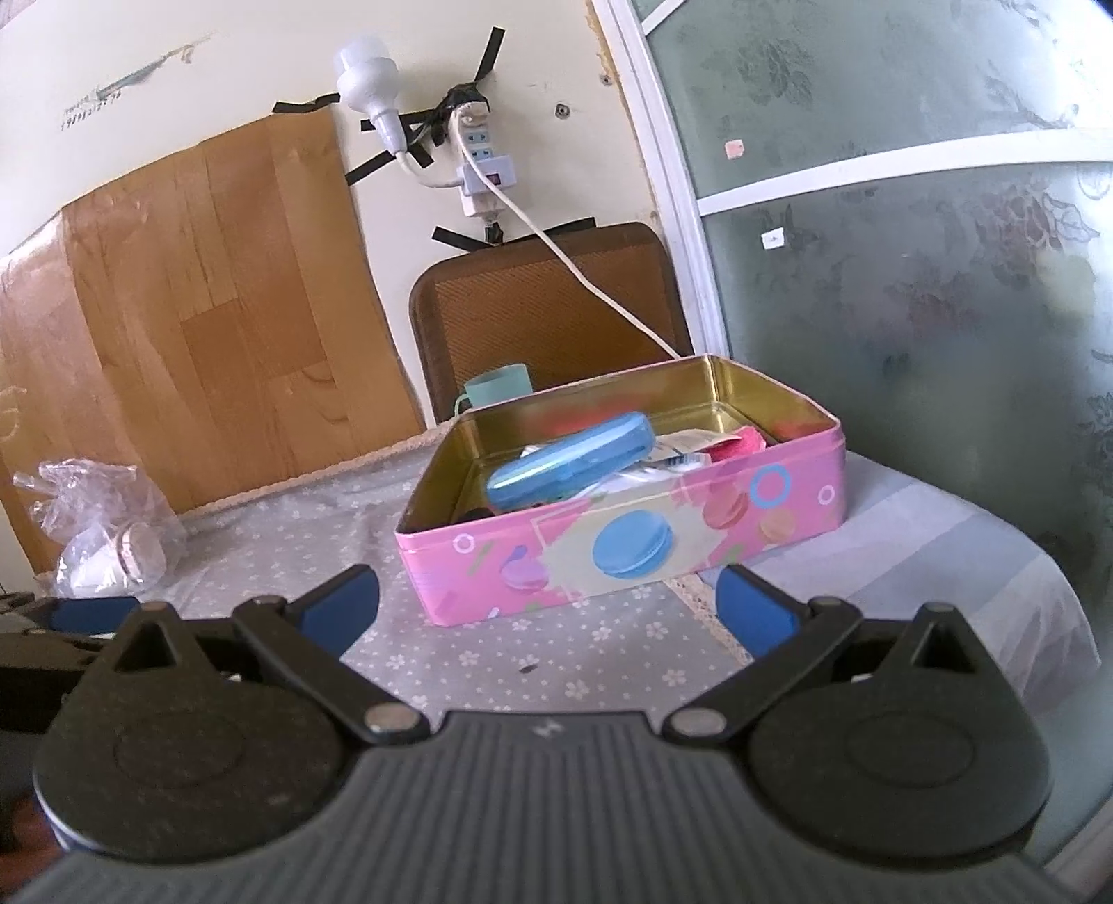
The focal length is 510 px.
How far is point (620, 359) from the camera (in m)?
0.705
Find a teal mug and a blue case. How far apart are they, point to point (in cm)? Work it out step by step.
Teal mug: at (497, 386), depth ≈ 61.3 cm
Blue case: at (570, 463), depth ≈ 39.8 cm
Gap across the image ≈ 11.2 cm
Depth gap = 61.3 - 39.8 = 21.5 cm
Straight-line distance = sqrt(gap across the image^2 + depth gap^2) = sqrt(11.2^2 + 21.5^2) = 24.2 cm
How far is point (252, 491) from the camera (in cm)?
62.9
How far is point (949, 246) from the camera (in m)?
0.297
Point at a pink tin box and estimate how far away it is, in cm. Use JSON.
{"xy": [556, 564], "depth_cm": 30.5}
